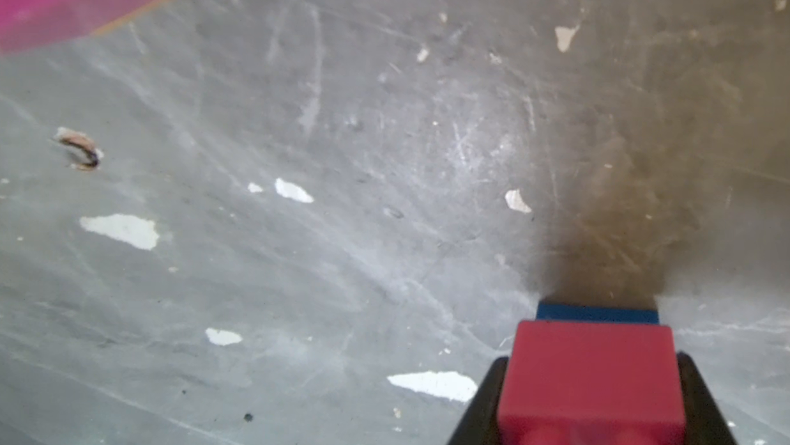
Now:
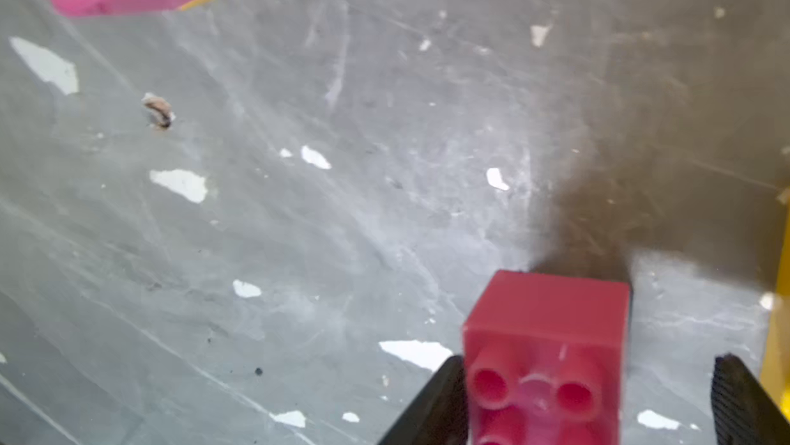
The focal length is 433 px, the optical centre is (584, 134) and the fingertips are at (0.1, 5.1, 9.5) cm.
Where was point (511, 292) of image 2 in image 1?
[548, 354]
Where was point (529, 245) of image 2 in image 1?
[556, 267]
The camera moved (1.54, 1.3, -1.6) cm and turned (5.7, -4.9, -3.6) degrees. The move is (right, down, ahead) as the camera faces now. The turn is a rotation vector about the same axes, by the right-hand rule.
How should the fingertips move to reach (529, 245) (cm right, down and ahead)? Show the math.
Same point in image 1: (556, 267)
Lens distortion: small
Without the rotation = (556, 267) rotated by (-5.7, 4.9, 3.6) degrees = (583, 314)
Parallax in y = 314 - 245 = 69 px
Pixels from centre = 314 - 134 = 180 px
Depth = (focal length * move down - pixels from centre * move ahead) / parallax = (433 * 1.3 - 180 * (-1.6)) / 69 = (562.9 - (-288)) / 69 = 850.9 / 69 = 12.3 cm
Right of the camera: about -1.5 cm
Down from the camera: about 2.9 cm
From the fingertips = (right, down, depth) - fingertips = (-1.5, 2.9, 12.3) - (0.1, 5.1, 9.5) = (-1.6, -2.2, 2.8) cm
Between the fingers? no
